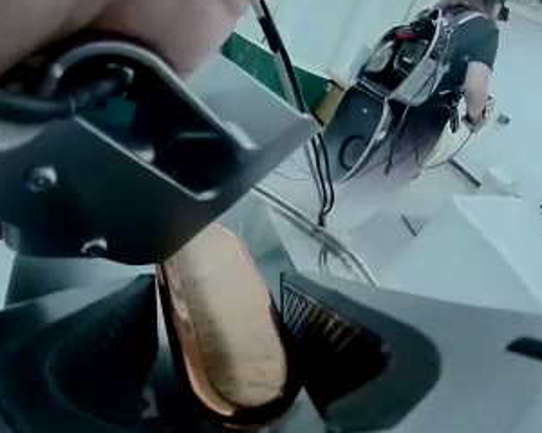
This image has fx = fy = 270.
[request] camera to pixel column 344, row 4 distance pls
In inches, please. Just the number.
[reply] 102.5
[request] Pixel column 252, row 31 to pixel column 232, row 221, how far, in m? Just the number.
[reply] 3.056
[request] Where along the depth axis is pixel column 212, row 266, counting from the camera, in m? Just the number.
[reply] 0.078
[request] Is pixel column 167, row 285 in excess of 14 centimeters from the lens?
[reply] no
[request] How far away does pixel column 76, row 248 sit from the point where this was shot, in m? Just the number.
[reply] 0.065
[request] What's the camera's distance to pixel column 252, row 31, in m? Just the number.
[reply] 2.521
